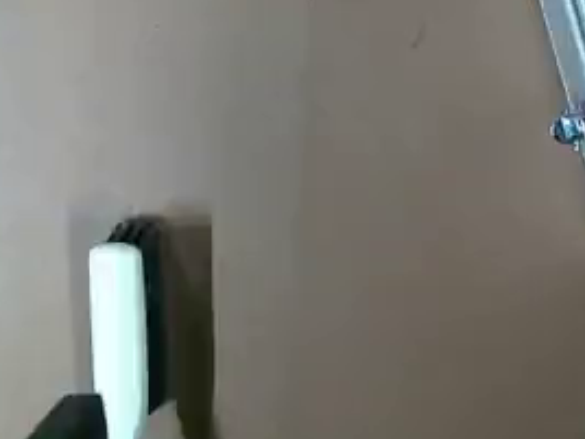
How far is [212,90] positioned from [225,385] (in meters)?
0.228

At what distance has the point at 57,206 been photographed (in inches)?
26.65

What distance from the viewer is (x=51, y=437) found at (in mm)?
135

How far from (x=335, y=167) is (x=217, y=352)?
0.171 m

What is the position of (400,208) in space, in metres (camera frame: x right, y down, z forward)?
(0.081, -0.009, 0.635)

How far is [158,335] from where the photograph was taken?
68.0 cm

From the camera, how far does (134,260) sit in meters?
0.619

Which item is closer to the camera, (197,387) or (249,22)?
(249,22)

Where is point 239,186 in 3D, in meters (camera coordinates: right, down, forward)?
(-0.039, -0.026, 0.650)

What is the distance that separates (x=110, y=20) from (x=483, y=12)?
277 millimetres

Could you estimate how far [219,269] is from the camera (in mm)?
667

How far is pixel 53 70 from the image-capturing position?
65.4 centimetres

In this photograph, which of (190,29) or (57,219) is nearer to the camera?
(190,29)

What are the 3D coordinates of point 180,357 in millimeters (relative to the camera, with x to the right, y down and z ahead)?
(-84, 103, 687)

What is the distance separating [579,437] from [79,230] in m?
0.415

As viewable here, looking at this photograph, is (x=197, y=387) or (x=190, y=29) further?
(x=197, y=387)

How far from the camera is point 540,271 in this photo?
2.062 feet

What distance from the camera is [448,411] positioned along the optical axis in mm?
664

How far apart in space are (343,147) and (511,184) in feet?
0.421

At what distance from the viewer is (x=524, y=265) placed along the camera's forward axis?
2.065 ft

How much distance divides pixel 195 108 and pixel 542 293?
0.296m
